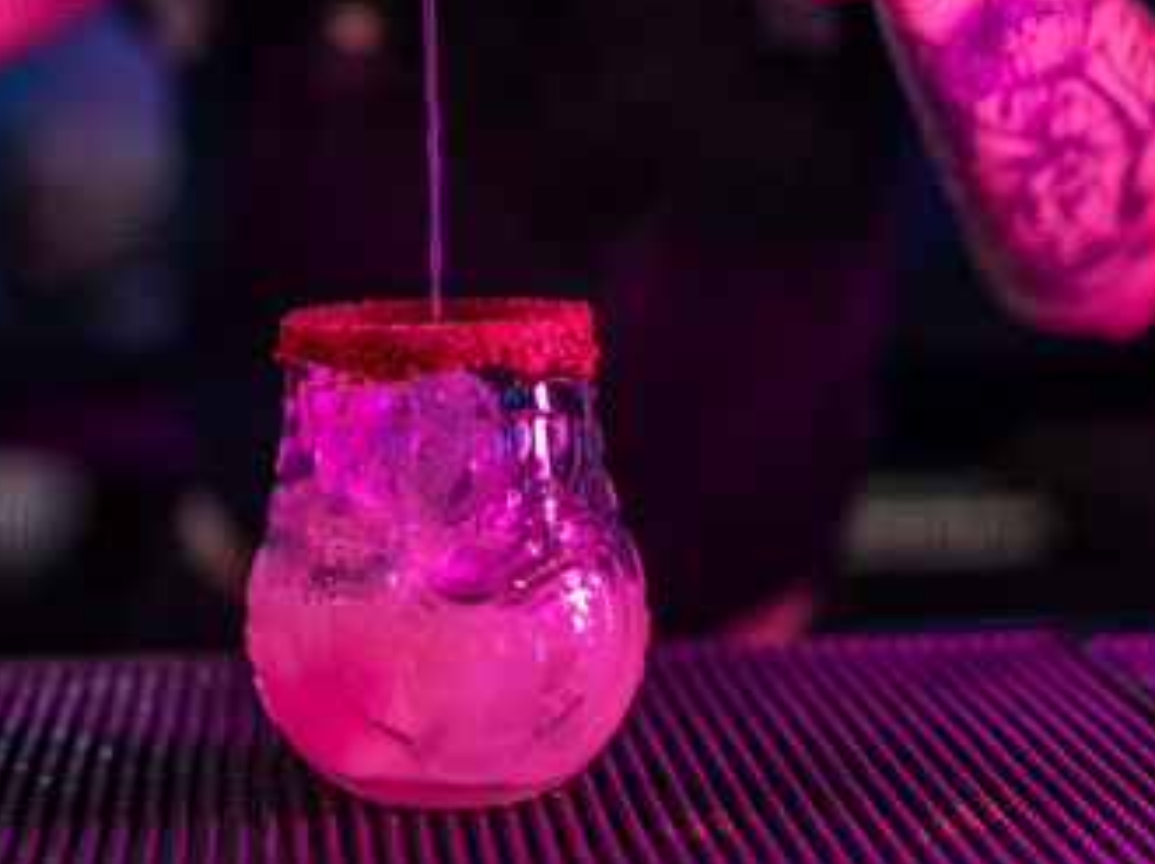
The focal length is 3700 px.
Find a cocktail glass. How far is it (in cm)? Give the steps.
Pixel: (446, 554)
Edges: (425, 302), (456, 806)
Size in pixels = sqrt((456 - 425)^2 + (806 - 302)^2) = 505 px
True size ≈ 10.6 cm
Distance = focal length * true size / size in pixels = 3700 * 10.6 / 505 = 77.7 cm
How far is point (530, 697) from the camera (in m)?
0.775
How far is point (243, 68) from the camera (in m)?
1.290
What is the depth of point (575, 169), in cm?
127.7
